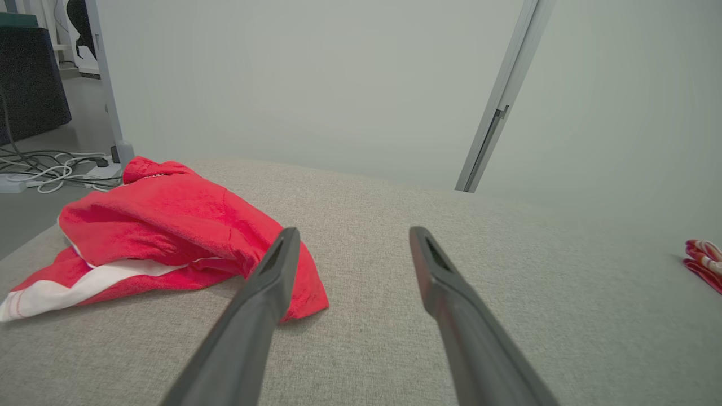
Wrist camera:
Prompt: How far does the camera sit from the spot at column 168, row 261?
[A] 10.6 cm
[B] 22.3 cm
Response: [B] 22.3 cm

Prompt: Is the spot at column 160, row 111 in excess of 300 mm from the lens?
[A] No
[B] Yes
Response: [B] Yes

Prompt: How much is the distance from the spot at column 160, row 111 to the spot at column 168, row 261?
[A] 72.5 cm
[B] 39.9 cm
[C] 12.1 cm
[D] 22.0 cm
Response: [A] 72.5 cm

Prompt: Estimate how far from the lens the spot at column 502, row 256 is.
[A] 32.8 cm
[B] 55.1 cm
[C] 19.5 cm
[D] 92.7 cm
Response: [A] 32.8 cm

